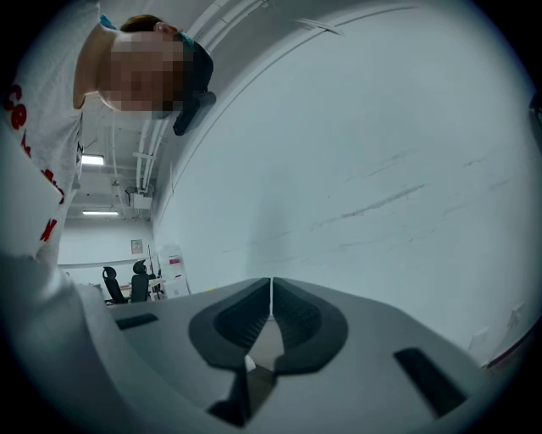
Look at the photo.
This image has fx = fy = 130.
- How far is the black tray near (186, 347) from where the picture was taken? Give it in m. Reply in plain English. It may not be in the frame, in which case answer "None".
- None
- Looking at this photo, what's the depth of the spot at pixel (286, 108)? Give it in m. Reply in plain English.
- 0.499 m or so.
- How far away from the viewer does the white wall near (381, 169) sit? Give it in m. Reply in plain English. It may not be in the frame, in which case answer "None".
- Maybe 0.311 m.
